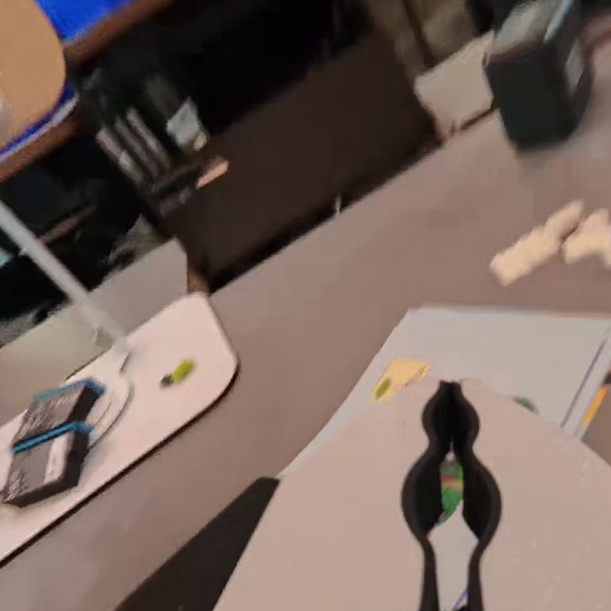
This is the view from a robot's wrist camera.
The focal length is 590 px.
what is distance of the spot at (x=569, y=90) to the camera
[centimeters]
36.5cm
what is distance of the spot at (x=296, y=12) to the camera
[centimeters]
172.0cm
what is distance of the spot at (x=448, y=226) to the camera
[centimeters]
37.5cm
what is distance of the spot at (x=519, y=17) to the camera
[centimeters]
39.3cm
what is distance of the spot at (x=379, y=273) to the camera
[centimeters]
37.9cm
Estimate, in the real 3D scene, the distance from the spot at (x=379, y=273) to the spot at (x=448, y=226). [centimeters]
5.2cm
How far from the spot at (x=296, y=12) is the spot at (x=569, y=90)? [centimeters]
148.2cm
